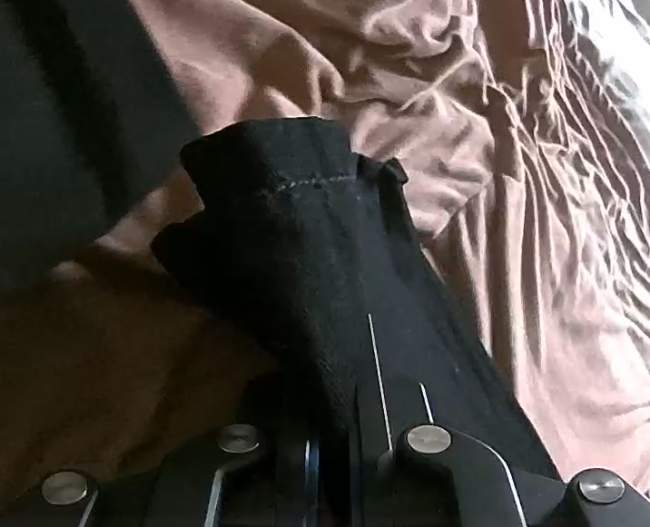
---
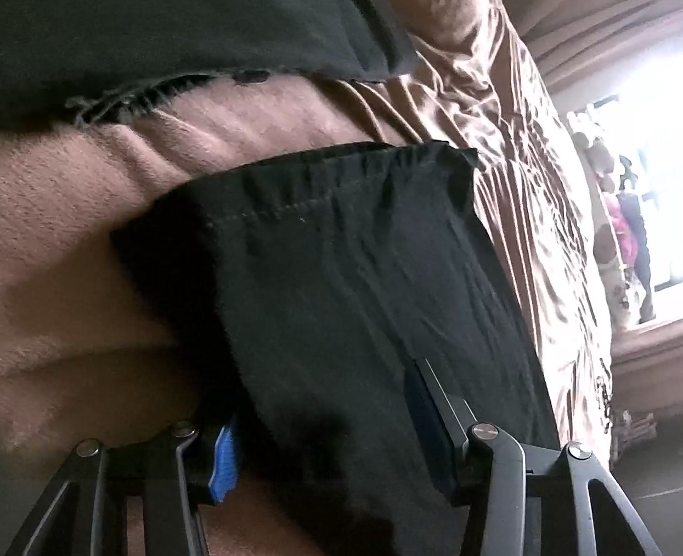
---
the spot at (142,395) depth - 8.0 centimetres
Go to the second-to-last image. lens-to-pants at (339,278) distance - 11.8 centimetres
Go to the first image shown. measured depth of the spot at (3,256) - 15.0 centimetres
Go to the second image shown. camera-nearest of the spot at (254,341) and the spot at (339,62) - The spot at (254,341)
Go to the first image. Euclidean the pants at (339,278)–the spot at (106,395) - 11.7 centimetres
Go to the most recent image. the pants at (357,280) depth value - 13.8 centimetres
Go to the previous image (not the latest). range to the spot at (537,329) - 40.7 centimetres
